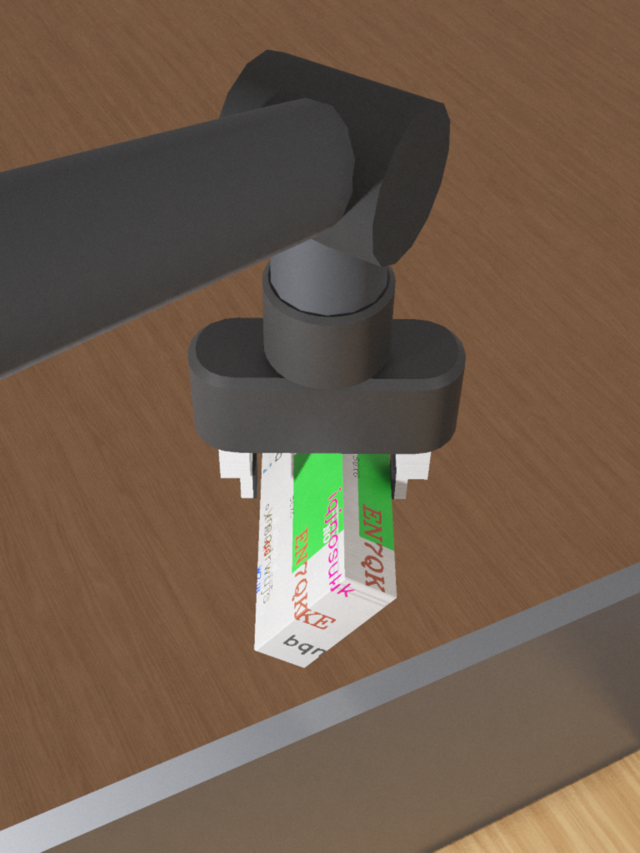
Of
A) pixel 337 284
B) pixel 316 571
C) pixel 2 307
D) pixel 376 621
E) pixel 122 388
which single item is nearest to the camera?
pixel 2 307

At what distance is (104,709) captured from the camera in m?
2.017

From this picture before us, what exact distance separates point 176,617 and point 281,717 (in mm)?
1524

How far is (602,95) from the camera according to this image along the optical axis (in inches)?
147.79

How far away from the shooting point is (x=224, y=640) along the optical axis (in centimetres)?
213.5

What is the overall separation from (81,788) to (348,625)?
1373mm

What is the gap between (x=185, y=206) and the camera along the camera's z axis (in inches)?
15.73

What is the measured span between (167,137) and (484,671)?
1.363 ft

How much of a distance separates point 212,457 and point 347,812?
174.5 cm

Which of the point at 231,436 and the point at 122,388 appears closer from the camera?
the point at 231,436

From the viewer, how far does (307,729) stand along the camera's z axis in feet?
2.190

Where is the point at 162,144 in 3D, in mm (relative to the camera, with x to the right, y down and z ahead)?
(-54, -97, 414)

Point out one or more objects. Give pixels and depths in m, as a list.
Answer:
- box (322,551): 0.675 m

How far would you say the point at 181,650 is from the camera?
2113mm

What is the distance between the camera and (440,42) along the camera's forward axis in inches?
155.93

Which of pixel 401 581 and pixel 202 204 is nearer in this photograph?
pixel 202 204

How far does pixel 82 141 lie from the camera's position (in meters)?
3.359

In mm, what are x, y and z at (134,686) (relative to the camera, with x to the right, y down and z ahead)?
(-316, 444, 2053)
